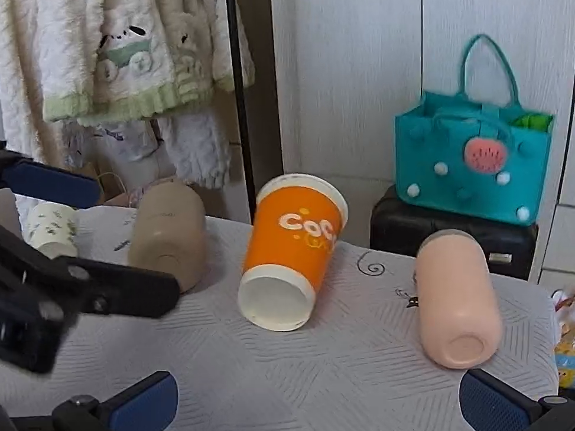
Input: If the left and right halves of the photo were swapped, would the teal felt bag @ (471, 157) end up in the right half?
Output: no
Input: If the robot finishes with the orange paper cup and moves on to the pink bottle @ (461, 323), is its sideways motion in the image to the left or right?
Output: right
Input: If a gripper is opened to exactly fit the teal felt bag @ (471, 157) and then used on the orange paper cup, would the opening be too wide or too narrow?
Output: too wide
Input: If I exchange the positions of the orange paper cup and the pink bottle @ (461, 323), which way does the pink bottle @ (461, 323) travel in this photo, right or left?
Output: left
